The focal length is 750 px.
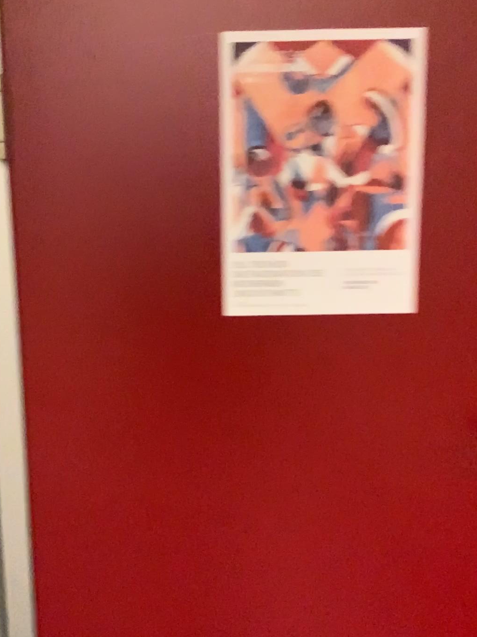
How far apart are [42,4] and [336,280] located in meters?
0.60

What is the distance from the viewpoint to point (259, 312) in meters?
1.16

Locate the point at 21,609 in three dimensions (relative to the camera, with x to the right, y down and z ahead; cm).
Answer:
(-37, 49, 125)

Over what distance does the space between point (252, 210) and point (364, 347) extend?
0.91ft

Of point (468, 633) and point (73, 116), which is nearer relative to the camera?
point (73, 116)

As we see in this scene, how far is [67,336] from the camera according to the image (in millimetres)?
1175

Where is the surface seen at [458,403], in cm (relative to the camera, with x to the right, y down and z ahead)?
(35, 14, 122)

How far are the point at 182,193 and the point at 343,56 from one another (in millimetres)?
312

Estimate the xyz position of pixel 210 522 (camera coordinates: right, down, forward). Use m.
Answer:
(-0.05, 0.34, 1.24)

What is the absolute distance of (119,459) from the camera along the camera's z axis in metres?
1.21

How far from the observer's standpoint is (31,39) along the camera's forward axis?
110 cm

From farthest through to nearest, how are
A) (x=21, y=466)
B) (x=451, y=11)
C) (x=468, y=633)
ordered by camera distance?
(x=468, y=633), (x=21, y=466), (x=451, y=11)

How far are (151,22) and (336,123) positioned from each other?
309mm

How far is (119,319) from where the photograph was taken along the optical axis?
1.17 metres

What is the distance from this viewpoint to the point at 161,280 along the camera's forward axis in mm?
1162

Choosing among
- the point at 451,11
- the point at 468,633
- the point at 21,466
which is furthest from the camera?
the point at 468,633

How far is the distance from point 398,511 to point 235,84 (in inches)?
28.8

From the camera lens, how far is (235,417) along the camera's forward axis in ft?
3.95

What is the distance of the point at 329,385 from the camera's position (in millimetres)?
1191

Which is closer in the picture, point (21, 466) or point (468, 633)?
point (21, 466)

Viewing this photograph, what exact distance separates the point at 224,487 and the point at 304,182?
0.51 m

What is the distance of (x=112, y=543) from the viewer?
1239 millimetres
